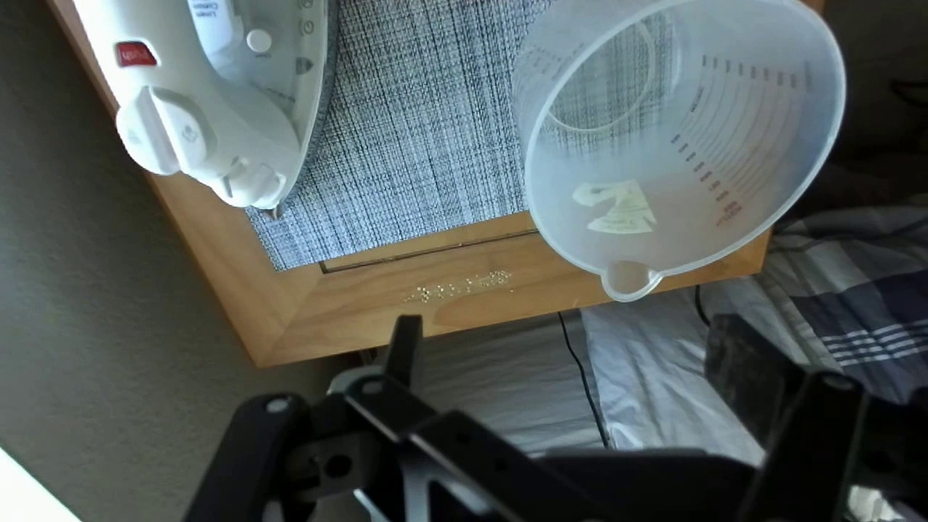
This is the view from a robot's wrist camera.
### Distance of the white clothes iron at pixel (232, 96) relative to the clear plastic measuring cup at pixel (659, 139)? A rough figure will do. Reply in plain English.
The 3D distance between the clear plastic measuring cup at pixel (659, 139) and the white clothes iron at pixel (232, 96) comes to 0.26 m.

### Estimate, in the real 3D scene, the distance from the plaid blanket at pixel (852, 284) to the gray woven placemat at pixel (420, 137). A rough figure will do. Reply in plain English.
The 3D distance between the plaid blanket at pixel (852, 284) and the gray woven placemat at pixel (420, 137) comes to 0.61 m.

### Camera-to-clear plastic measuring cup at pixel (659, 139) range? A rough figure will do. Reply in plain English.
From the viewpoint of this photo, the clear plastic measuring cup at pixel (659, 139) is 0.35 m away.

